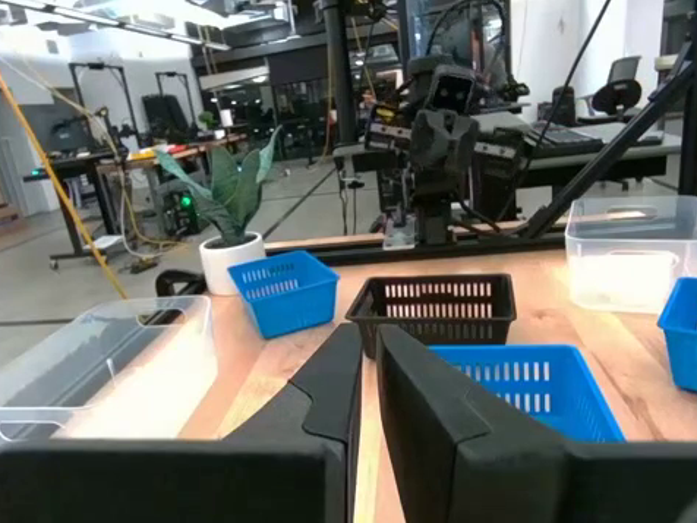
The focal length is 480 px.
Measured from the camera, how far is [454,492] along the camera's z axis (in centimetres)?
6.1

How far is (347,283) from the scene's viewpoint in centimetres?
69.3

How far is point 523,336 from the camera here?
1.605 feet

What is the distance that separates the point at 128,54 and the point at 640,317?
570.5 centimetres

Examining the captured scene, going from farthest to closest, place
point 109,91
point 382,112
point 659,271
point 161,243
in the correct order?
1. point 109,91
2. point 161,243
3. point 382,112
4. point 659,271

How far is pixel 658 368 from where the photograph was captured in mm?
408

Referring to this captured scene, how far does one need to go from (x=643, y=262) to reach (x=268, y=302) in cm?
39.0

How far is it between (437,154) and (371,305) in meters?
0.181

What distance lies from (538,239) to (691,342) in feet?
1.268

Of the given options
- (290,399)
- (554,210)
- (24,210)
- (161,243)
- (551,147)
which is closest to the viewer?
(290,399)

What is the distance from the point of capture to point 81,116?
4.321 metres

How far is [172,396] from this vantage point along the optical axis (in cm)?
38.5

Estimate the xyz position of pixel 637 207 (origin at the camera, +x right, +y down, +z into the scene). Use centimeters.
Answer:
(38.0, -7.1, 64.4)

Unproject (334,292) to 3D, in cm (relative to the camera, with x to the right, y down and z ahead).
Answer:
(-1.7, 3.6, 55.5)

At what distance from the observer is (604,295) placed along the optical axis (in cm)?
52.1

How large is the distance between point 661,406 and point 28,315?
3642mm

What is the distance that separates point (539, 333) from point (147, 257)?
4.114 meters

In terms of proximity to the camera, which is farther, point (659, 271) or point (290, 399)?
point (659, 271)

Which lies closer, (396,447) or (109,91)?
(396,447)

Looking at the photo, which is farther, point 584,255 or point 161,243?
point 161,243

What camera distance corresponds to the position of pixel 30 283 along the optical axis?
3808 millimetres

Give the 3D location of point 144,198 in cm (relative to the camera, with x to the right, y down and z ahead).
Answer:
(-227.1, -69.9, 513.8)

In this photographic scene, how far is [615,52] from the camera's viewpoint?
4.394 m
